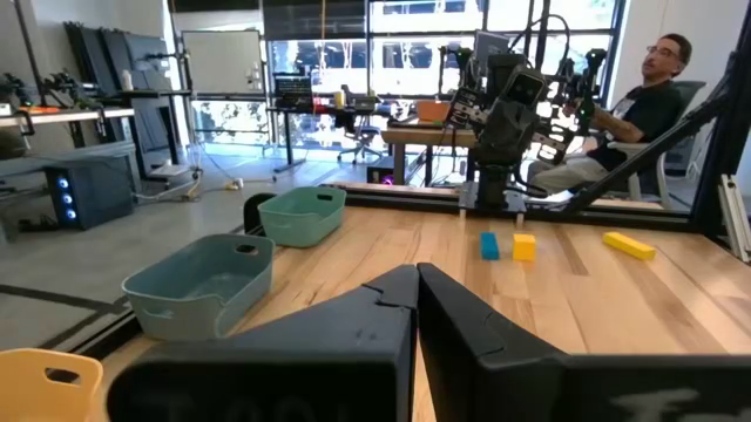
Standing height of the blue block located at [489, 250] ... 1.5 cm.
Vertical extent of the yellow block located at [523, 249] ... 2.9 cm.
